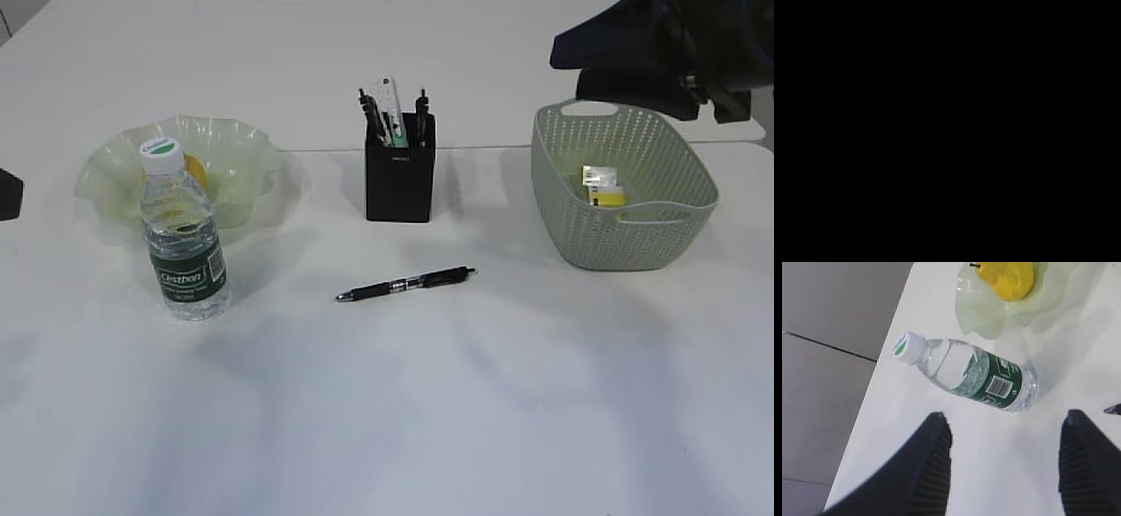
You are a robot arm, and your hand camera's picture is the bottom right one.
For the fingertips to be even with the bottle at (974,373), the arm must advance 29 centimeters.
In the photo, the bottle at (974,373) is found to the left of the gripper.
